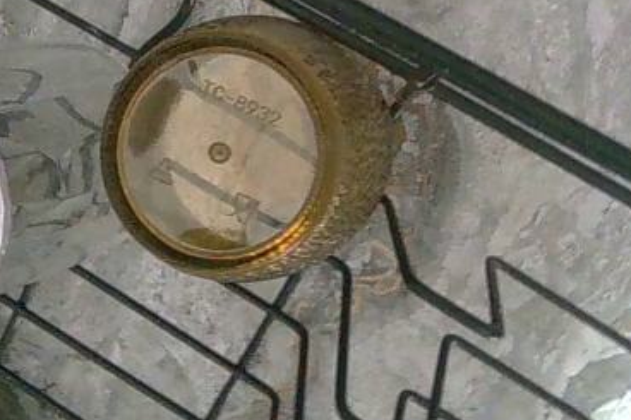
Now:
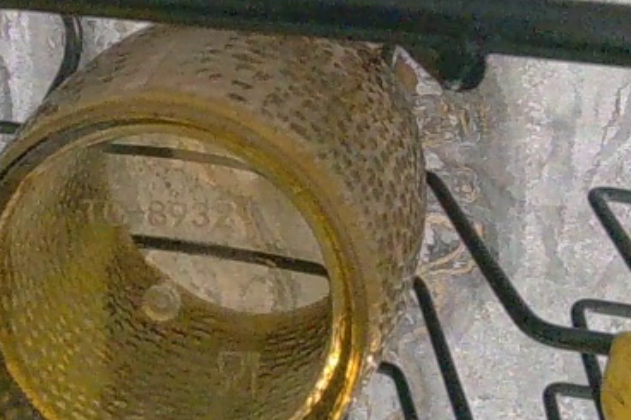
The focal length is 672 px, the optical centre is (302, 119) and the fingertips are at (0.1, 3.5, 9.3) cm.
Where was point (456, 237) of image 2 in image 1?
[387, 260]
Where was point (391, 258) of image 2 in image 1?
[350, 187]
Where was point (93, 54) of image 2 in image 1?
[198, 21]
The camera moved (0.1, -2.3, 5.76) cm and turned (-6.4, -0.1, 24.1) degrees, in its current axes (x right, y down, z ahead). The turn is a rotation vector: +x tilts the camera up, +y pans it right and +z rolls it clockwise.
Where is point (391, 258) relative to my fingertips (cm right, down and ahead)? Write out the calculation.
In image 1: (350, 187)
Lens distortion: small
Corrected for the turn = (350, 187) rotated by (6.4, 0.1, -24.1) degrees = (359, 88)
Disparity in y = 88 - 258 = -170 px
Pixels from centre = 88 - 119 = -31 px
Depth = (focal length × move down - pixels from centre × move ahead) / disparity = (672 × (-2.3) - (-31) × 5.76) / (-170) = (-1545.6 - (-178.56)) / (-170) = -1367.04 / (-170) = 8.0 cm
Right of the camera = (x - centre x) × depth / focal length = (391 - 302) × 8.0 / 672 = 1.1 cm
Down from the camera = (y - centre y) × depth / focal length = (258 - 119) × 8.0 / 672 = 1.7 cm
Offset = (right, down, depth) - fingertips = (1.1, 1.7, 8.0) - (0.1, 3.5, 9.3) = (1.0, -1.8, -1.3) cm
Would the fingertips close on that exact spot? no
